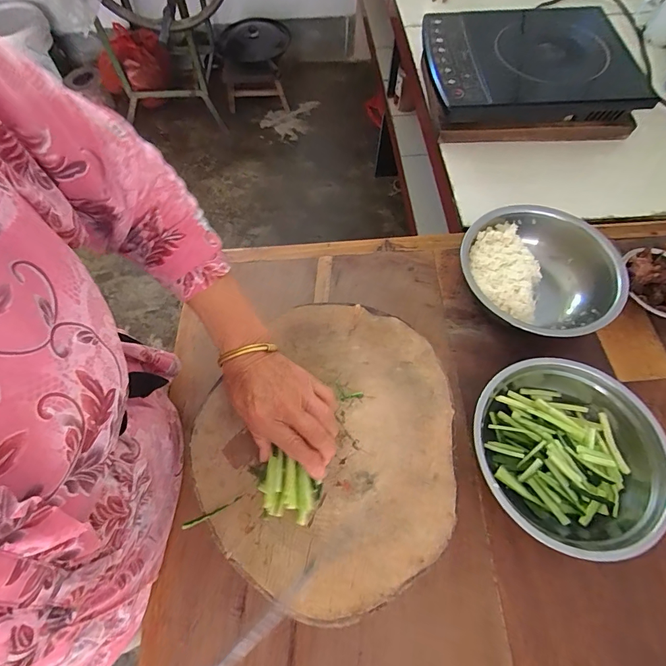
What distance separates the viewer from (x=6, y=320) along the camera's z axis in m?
0.189

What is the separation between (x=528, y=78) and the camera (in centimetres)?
66.0

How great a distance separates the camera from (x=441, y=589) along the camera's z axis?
43.2cm

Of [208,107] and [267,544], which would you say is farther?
[208,107]

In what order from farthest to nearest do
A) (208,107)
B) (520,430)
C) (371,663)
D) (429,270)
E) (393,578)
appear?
(208,107)
(429,270)
(520,430)
(371,663)
(393,578)

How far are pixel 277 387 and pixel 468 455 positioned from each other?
25.7cm

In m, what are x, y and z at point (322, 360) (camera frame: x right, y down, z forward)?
(-0.013, 0.030, 0.438)

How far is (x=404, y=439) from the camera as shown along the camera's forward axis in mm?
401

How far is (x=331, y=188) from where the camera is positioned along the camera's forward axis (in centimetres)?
159.5

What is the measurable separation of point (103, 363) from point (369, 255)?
438 millimetres

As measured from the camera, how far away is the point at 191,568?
437 millimetres

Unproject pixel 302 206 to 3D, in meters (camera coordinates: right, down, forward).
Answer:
(-0.127, -0.511, 1.533)

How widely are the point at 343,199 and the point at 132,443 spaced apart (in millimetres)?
1392

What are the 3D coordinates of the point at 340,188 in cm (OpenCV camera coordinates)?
(3.0, -60.4, 158.5)

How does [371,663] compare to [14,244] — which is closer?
[14,244]

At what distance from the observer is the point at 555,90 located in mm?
660

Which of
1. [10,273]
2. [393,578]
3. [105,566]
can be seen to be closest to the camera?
[10,273]

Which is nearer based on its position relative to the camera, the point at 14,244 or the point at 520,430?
the point at 14,244

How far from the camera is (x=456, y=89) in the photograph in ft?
2.077

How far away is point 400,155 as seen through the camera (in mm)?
1219

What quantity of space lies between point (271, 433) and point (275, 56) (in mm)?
1736

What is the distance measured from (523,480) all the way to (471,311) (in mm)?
223

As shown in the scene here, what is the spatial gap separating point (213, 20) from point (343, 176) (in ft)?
3.081
